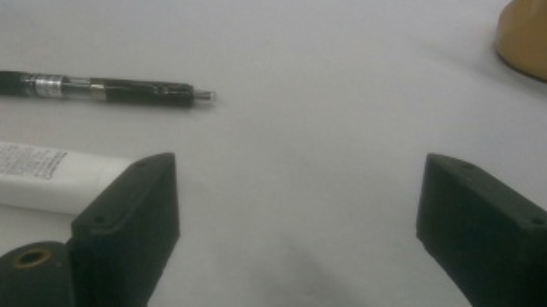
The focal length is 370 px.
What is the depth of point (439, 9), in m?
0.269
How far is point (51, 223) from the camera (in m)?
0.145
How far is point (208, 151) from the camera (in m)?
0.172
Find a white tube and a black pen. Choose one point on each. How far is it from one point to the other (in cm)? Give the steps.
White tube: pixel (0, 172), depth ≈ 13.3 cm
Black pen: pixel (0, 82), depth ≈ 18.5 cm
Gap across the image ≈ 5.7 cm
Depth gap = 18.5 − 13.3 = 5.2 cm
Straight-line distance = √(gap across the image² + depth gap²) = √(5.7² + 5.2²) = 7.7 cm
